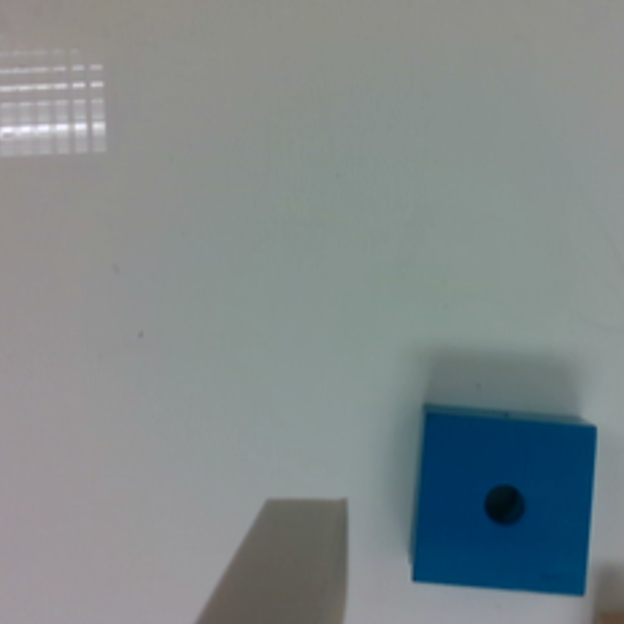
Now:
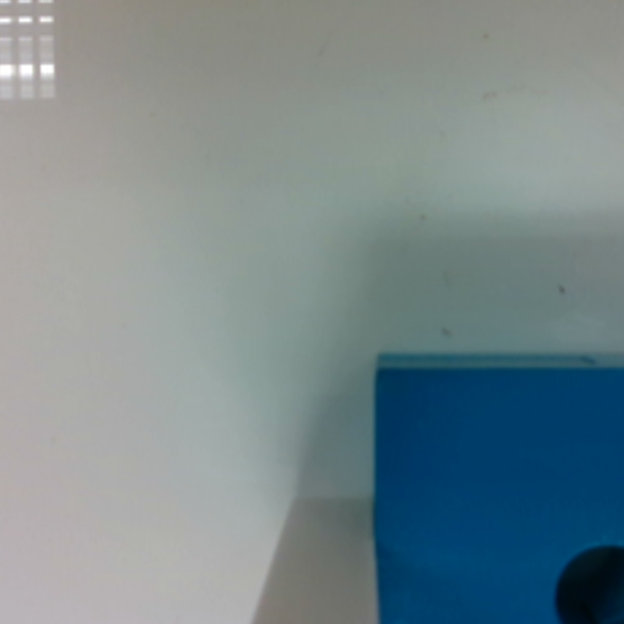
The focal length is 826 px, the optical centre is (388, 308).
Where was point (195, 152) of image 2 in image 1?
[336, 328]
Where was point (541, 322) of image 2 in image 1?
[479, 395]
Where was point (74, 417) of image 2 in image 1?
[287, 438]
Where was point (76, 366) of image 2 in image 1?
[288, 416]
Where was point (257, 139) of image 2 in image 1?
[361, 322]
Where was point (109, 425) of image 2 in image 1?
[302, 441]
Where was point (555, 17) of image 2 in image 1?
[481, 271]
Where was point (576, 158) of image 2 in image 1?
[491, 327]
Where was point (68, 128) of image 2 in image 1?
[284, 320]
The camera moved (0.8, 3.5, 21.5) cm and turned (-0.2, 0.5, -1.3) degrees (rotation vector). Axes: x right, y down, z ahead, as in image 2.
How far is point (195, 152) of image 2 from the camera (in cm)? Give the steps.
Match in image 1: (336, 328)
Lens distortion: small
Without the rotation = (336, 328) rotated by (0.2, -0.5, 1.3) degrees = (328, 324)
Disparity in y = 324 - 152 = 172 px
Pixels from centre = 324 - 308 = 16 px
Depth = (focal length · move down - pixels from centre · move ahead) / disparity = (826 · 3.5 - 16 · 21.5) / 172 = (2891 - 344) / 172 = 2547 / 172 = 14.8 cm
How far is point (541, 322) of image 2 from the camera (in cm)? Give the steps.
Match in image 1: (479, 395)
Lens distortion: small
Without the rotation = (479, 395) rotated by (0.2, -0.5, 1.3) degrees = (470, 394)
Disparity in y = 394 - 322 = 72 px
Pixels from centre = 394 - 308 = 86 px
Depth = (focal length · move down - pixels from centre · move ahead) / disparity = (826 · 3.5 - 86 · 21.5) / 72 = (2891 - 1849) / 72 = 1042 / 72 = 14.5 cm
